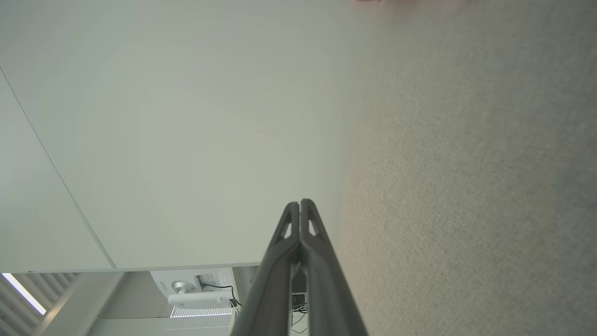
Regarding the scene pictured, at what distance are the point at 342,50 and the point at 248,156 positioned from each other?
1.396 ft

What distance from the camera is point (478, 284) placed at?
0.140 meters

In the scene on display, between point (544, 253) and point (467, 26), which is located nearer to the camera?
point (544, 253)

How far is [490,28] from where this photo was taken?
126 mm

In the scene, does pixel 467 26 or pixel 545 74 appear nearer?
pixel 545 74

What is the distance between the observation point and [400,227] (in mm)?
228

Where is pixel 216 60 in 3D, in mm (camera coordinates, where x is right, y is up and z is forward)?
(-225, 354, 633)

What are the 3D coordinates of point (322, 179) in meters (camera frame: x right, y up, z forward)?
(0.090, 0.029, 0.828)

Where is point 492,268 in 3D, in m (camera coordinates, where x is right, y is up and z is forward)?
(0.114, -0.047, 0.130)

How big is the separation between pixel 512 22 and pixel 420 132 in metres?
0.089

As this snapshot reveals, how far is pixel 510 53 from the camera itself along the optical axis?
11.6cm

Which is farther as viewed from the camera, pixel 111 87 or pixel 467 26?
pixel 111 87

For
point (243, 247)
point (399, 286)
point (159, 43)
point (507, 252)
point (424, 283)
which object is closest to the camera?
point (507, 252)

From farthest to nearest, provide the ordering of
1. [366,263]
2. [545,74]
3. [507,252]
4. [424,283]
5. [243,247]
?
[243,247]
[366,263]
[424,283]
[507,252]
[545,74]

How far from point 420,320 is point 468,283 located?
2.91 inches

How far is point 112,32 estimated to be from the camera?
0.586m

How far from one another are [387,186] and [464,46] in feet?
0.466

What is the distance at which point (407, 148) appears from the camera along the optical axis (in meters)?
0.212

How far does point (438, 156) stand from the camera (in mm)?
171

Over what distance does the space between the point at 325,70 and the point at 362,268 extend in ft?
1.798

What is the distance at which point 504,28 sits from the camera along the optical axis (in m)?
0.118

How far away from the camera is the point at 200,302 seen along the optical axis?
1620 mm

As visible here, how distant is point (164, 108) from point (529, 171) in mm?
815
